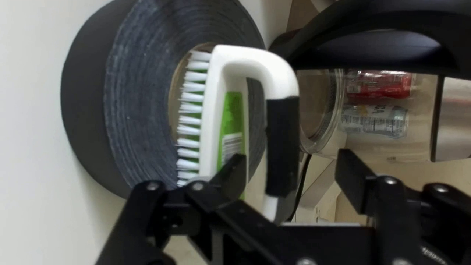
Input: Cutting the photo along a vertical line between the black grip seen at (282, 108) and the tape, which half, right or left, would the black grip end up in? Answer in JSON.
Output: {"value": "right"}
Input: With x increasing toward the image's left edge, which of the tape or the black grip has the smaller x? Answer in JSON.
Output: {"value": "the black grip"}
Input: A graduated filter darkens the photo progressively toward its top edge. Which of the tape or the black grip gets darkened more? Answer in JSON.
Output: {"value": "the tape"}
